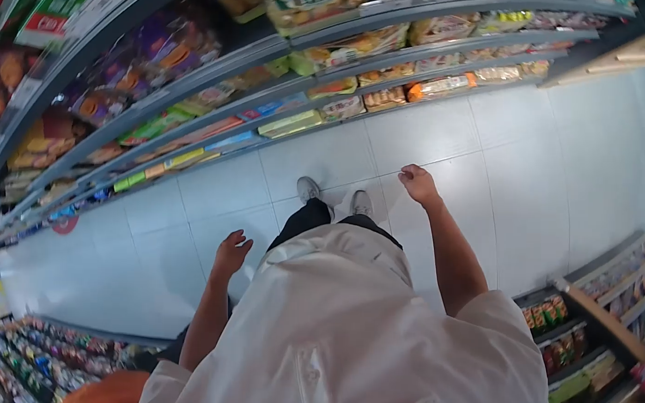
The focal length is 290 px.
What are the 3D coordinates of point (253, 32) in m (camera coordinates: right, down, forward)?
(-0.134, -0.362, 0.517)

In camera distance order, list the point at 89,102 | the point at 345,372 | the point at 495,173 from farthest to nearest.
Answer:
1. the point at 495,173
2. the point at 89,102
3. the point at 345,372

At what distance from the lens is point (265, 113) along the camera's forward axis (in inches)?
40.71

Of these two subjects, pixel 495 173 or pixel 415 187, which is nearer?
pixel 415 187

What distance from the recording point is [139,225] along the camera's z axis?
175.5 cm

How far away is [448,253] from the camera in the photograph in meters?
0.51

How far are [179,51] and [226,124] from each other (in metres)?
0.61

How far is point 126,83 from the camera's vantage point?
17.60 inches

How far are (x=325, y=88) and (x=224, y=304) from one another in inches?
30.49

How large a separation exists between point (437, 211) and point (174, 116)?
0.76 meters

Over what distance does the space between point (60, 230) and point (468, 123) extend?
3.61 metres

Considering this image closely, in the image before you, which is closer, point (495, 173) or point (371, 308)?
point (371, 308)

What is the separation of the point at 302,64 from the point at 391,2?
0.32m

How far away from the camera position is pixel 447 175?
143.3 centimetres

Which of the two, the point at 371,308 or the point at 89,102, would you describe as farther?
the point at 89,102

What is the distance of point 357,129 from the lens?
1386 mm

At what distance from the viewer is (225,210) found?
1597 mm

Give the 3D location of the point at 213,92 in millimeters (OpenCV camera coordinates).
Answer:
(-288, -297, 689)

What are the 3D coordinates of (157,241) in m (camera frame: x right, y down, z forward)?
(-1.147, 0.293, 1.739)

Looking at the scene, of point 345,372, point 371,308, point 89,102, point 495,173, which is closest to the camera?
point 345,372

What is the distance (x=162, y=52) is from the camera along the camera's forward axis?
0.40 m

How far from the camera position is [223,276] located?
0.57 m

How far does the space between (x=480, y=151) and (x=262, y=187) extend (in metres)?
1.22
